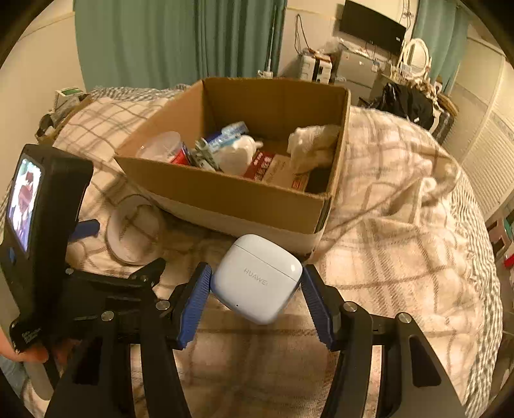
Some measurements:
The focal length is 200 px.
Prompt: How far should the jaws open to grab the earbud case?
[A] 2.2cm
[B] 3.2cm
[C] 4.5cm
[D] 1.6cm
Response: [C]

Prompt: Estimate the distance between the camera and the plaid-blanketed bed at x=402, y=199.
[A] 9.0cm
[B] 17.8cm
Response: [B]

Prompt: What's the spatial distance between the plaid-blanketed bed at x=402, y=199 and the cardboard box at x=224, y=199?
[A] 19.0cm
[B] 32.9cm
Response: [A]

